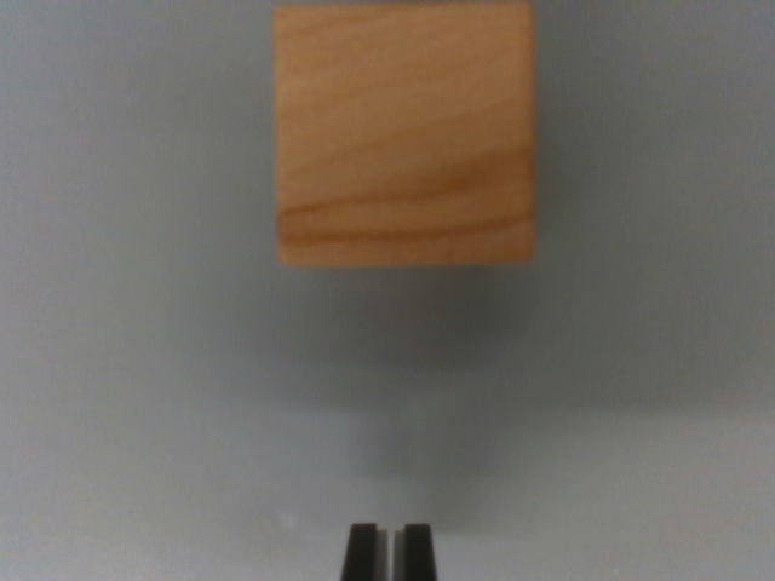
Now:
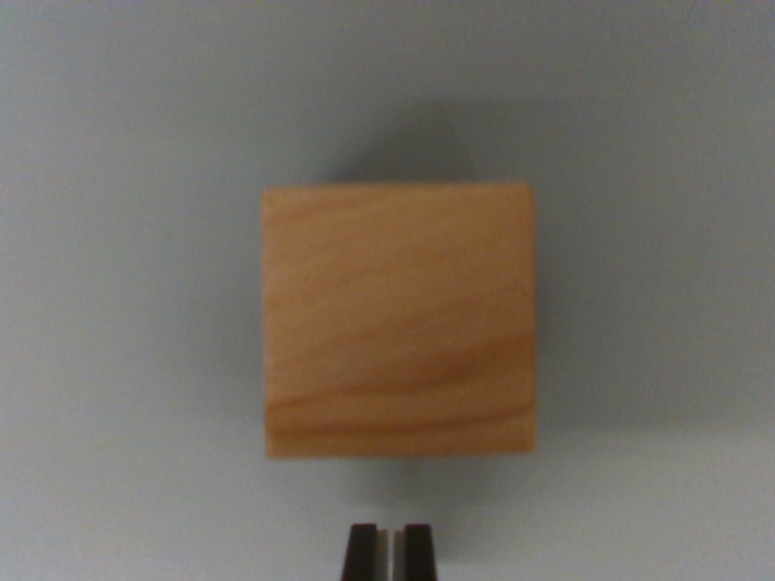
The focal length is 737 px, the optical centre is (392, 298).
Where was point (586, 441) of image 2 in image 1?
[581, 299]
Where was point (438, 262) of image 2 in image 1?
[442, 75]
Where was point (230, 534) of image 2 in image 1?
[241, 386]
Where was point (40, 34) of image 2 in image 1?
out of view
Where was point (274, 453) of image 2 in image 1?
[286, 258]
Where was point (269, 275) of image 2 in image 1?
[281, 87]
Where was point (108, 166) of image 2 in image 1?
[125, 28]
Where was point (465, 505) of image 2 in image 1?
[465, 360]
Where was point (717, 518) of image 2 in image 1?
[707, 374]
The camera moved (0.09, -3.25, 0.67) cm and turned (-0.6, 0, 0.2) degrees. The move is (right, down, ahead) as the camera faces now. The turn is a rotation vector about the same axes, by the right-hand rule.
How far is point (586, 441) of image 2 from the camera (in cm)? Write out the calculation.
In image 1: (581, 299)
Lens distortion: small
With the camera's turn undone = (581, 299) rotated by (0.6, 0, -0.2) degrees = (581, 291)
Disparity in y = 291 - 441 = -150 px
Pixels from centre = 291 - 298 = -7 px
Depth = (focal length × move down - pixels from centre × move ahead) / disparity = (737 × (-3.25) - (-7) × 0.67) / (-150) = (-2395.25 - (-4.69)) / (-150) = -2390.56 / (-150) = 15.9 cm
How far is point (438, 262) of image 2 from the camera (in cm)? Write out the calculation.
In image 1: (442, 75)
Lens distortion: small
With the camera's turn undone = (442, 75) rotated by (0.6, 0, -0.2) degrees = (441, 66)
Disparity in y = 66 - 262 = -196 px
Pixels from centre = 66 - 298 = -232 px
Depth = (focal length × move down - pixels from centre × move ahead) / disparity = (737 × (-3.25) - (-232) × 0.67) / (-196) = (-2395.25 - (-155.44)) / (-196) = -2239.81 / (-196) = 11.4 cm
